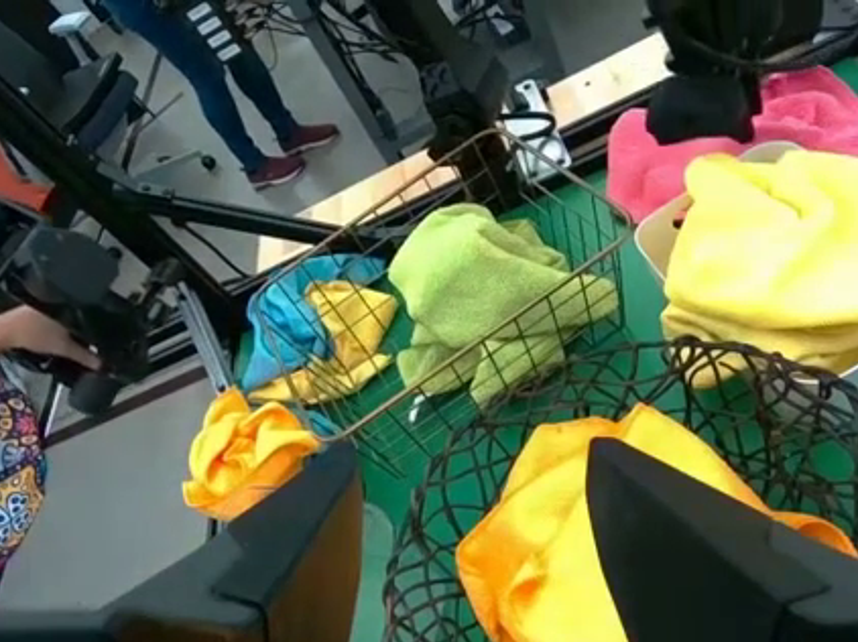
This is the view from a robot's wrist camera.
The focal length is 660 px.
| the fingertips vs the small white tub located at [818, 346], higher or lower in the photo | Lower |
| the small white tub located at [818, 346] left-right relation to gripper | Right |
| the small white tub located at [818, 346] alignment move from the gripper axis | 24 cm to the right; 8 cm down |
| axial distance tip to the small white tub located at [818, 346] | 29 cm |
